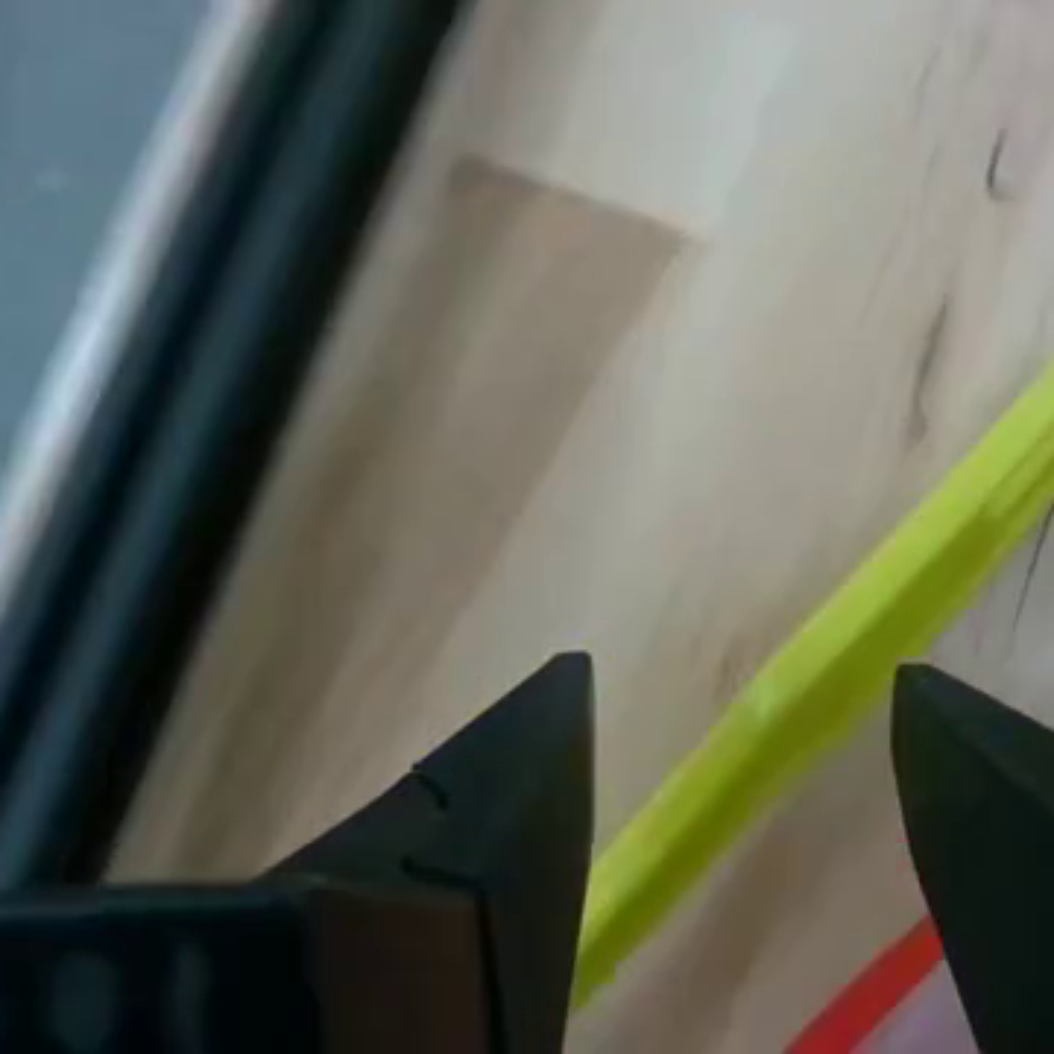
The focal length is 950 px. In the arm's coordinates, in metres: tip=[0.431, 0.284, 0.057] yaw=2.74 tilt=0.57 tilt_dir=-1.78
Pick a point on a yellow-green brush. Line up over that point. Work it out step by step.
Yellow-green brush: at (865, 633)
Spot straight below the gripper: (761, 705)
Error right in the picture: about 0.014 m
Error up in the picture: about 0.009 m
Picture right, in the arm's axes = (cos(yaw), sin(yaw)) = (cos(2.74), sin(2.74)) = (-0.920, 0.391)
Picture up, in the arm's axes = (-sin(yaw), cos(yaw)) = (-0.391, -0.920)
Move = error right * picture right + error up * picture up = 0.014 * (-0.920, 0.391) + 0.009 * (-0.391, -0.920) = (-0.016, -0.003) m
Goal = tip + move = (0.431, 0.284) + (-0.016, -0.003) = (0.415, 0.281) m
Distance to move = sqrt((-0.016)^2 + (-0.003)^2) = 0.016 m
Lined up already (within 0.02 m)? 0.016 < 0.02, so yes
